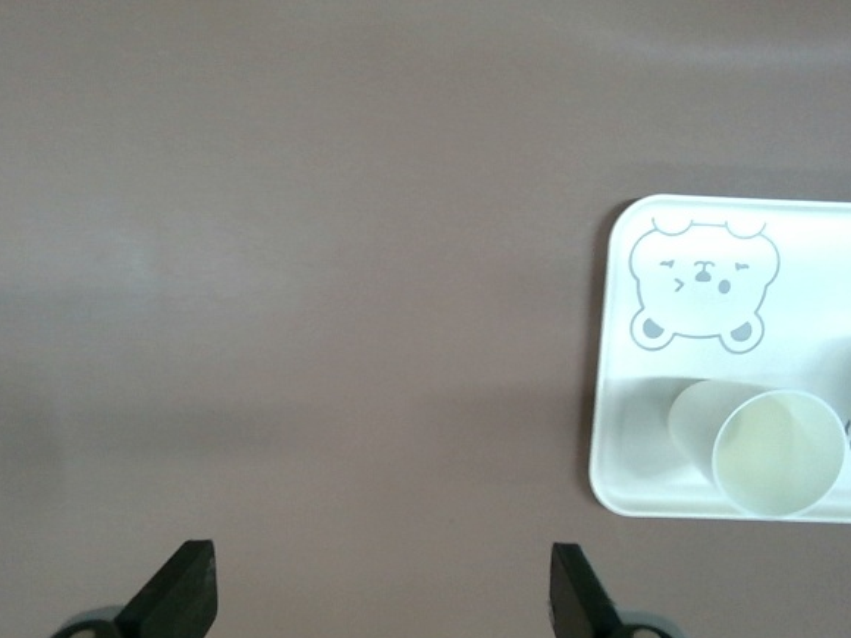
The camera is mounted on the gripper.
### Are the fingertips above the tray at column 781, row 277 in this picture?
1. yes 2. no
2

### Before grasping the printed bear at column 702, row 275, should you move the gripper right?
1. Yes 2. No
1

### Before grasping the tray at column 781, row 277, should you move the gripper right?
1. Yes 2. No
1

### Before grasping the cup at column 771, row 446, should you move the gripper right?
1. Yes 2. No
1

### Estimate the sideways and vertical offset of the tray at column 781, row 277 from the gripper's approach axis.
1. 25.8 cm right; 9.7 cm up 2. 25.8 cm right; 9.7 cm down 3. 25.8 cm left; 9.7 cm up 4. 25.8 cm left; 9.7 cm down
1

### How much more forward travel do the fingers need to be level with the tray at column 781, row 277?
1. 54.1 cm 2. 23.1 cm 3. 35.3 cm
2

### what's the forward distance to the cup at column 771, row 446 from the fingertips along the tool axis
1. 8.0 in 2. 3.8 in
1

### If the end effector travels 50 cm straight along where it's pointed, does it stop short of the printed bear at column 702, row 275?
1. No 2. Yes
1

